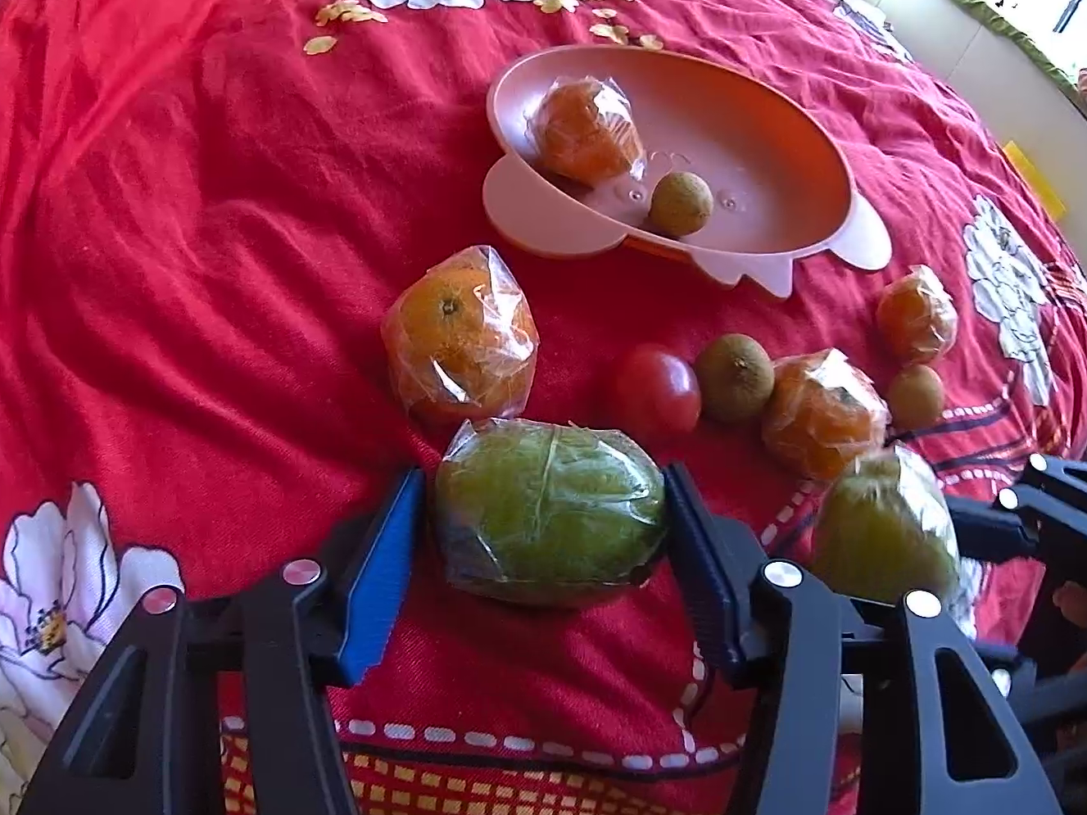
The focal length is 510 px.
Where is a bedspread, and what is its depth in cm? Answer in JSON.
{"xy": [171, 242], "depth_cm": 13.8}
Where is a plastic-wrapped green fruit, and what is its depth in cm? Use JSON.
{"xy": [548, 528], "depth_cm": 9.6}
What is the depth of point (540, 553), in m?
0.096
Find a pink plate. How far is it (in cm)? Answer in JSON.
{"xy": [704, 70], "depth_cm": 21.1}
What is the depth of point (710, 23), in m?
0.288
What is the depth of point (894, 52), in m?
0.408
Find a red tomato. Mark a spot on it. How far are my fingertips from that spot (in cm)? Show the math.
Where the fingertips would meet: pixel (537, 487), depth ≈ 13.1 cm
Red tomato: pixel (658, 389), depth ≈ 13.3 cm
Forward = object depth - fingertip depth = 13.3 - 13.1 = 0.2 cm
Right of the fingertips ≈ 3.3 cm
Down from the fingertips ≈ -2.6 cm
Straight-line distance = √(forward² + right² + down²) = √(0.2² + 3.3² + (-2.6)²) = 4.2 cm
